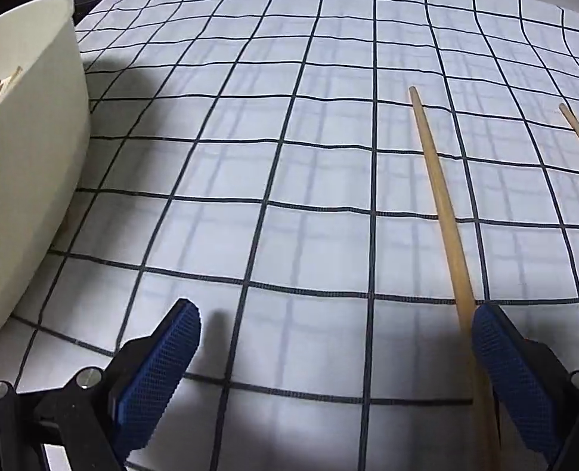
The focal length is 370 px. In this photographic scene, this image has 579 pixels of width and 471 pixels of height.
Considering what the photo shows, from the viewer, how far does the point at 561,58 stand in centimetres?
22.0

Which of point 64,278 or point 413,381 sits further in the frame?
point 64,278

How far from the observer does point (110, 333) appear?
5.15 inches

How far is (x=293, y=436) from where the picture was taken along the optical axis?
0.350 ft

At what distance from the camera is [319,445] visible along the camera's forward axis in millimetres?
104

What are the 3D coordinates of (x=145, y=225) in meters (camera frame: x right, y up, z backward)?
(-0.066, 0.003, -0.159)

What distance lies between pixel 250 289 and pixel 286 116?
101 millimetres

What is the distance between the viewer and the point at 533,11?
9.26 inches

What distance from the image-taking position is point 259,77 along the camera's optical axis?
0.215m

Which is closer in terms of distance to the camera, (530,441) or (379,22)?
(530,441)

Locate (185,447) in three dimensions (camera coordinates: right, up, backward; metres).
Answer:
(-0.037, -0.072, -0.106)

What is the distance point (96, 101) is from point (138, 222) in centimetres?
12.7

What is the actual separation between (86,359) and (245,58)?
0.676 ft

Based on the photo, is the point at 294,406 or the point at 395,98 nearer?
the point at 294,406

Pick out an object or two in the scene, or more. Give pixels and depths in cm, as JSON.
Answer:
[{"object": "cream bin", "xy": [39, 160], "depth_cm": 12.4}]

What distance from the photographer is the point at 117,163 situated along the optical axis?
18.4cm

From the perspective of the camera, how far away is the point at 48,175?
134 millimetres

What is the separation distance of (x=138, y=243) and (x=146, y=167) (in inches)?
1.84
